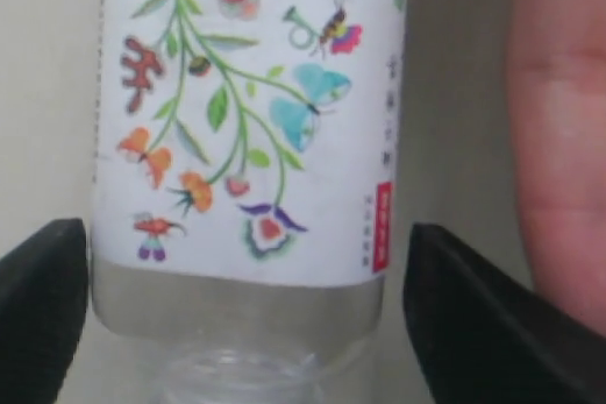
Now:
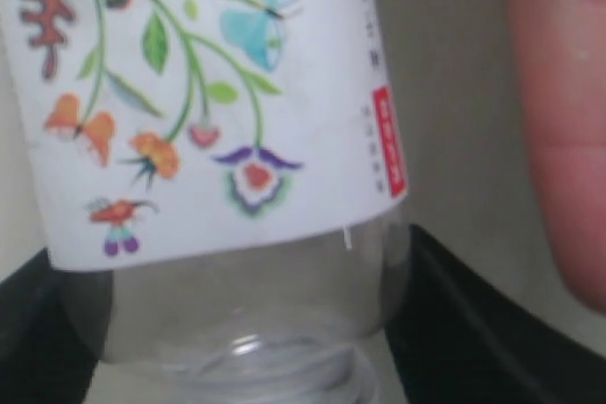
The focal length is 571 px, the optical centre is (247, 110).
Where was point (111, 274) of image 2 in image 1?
moved
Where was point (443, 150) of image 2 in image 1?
[451, 200]
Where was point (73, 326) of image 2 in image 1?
on the gripper
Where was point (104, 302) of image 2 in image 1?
moved
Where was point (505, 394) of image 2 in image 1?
on the gripper
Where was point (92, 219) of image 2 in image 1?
moved
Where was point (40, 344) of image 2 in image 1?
on the gripper
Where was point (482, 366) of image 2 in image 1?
on the gripper
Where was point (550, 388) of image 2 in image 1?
on the gripper
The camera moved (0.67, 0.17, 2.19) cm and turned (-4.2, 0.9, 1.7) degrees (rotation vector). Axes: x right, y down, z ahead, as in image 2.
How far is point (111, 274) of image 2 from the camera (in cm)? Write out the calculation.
In image 1: it moved, so can't triangulate
Depth: about 8.7 cm
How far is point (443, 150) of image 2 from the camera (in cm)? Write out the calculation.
In image 1: (451, 200)
Lens distortion: small
Corrected for the turn = (451, 200) rotated by (4.2, -0.9, -1.7) degrees = (441, 151)
Shift in x = 441 - 443 = -2 px, too small to triangulate
Depth: about 13.8 cm
